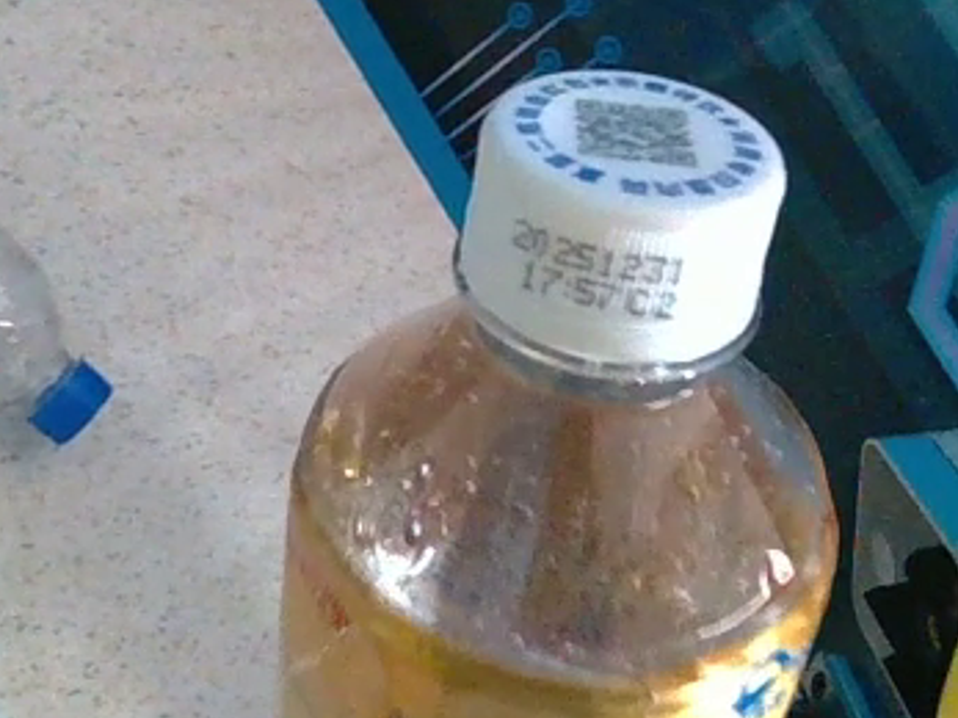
If the white cap at pixel column 625, row 214 were pushed directly away from the centre of the photo, which way would it move in the image, right or left?
Right
The white cap at pixel column 625, row 214 would vanish from the frame earliest under a pan in which direction, right or left?
Left
